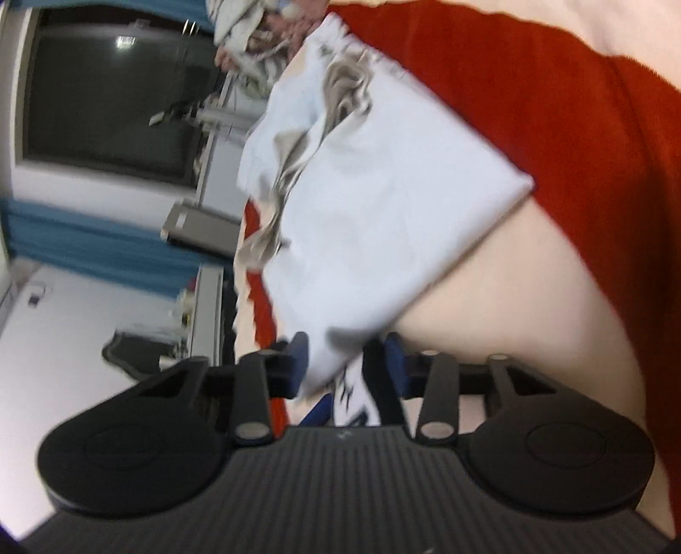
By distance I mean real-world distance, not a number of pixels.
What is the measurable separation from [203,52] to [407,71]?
171.4 cm

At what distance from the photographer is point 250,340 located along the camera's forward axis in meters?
0.50

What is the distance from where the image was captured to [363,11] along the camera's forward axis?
321 millimetres

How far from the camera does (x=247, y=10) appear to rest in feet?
2.62

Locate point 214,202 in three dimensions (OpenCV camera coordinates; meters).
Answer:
(-0.802, -0.379, 1.776)

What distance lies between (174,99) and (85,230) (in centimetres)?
103.0

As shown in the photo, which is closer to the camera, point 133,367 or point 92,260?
point 133,367

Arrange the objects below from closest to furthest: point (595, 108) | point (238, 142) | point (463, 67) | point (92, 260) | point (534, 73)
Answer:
point (595, 108), point (534, 73), point (463, 67), point (238, 142), point (92, 260)

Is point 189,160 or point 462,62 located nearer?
point 462,62

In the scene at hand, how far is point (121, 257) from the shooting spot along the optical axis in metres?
1.71

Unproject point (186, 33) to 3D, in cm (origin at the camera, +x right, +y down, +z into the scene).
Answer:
(-87.7, -126.6, 120.5)

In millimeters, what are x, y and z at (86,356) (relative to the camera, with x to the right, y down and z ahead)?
(-1585, 556, 1373)

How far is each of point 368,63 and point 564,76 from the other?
0.625 ft

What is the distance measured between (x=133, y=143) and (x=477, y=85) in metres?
2.04

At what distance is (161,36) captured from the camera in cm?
116.2

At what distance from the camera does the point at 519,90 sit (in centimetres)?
12.3

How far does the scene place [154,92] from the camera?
1.36 m

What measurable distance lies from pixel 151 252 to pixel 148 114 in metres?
0.87

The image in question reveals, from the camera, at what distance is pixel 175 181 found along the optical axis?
5.697 feet

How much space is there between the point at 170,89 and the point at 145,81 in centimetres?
17.7

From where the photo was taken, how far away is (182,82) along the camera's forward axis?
1385mm

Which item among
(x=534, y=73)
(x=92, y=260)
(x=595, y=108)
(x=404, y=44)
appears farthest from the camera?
(x=92, y=260)

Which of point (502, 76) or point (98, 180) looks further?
point (98, 180)
